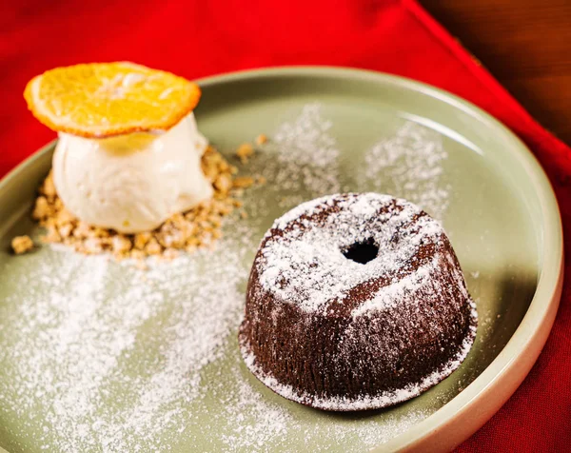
Query: How far is the nut crumb pile near (160, 237) beyond the chocolate lava cake near (356, 304) as seen from the camera?
Result: About 8.4 cm
Query: In this picture, how far from the camera is the ice cream scoop?
Result: About 39.1 cm
Query: Taking depth into account, what's the distance between the nut crumb pile near (160, 237) and the chocolate lava cake near (356, 304)?
Result: About 10.9 cm
Query: What's the distance to the dried orange slice from the camera position?
Result: About 38.2 cm
Query: Estimate, in the real 3D scene, the distance from the dried orange slice near (109, 98) to the ice cream scoop near (131, 177).
Result: About 3.0 cm
Query: Please estimate how far the spot at (402, 137) lies from the spot at (51, 303).
Result: About 14.9 cm
Query: Work out how far the spot at (365, 118) is from the spot at (88, 226).
Result: About 12.0 cm
Query: What's the depth to the spot at (402, 137)?
Result: About 42.6 cm
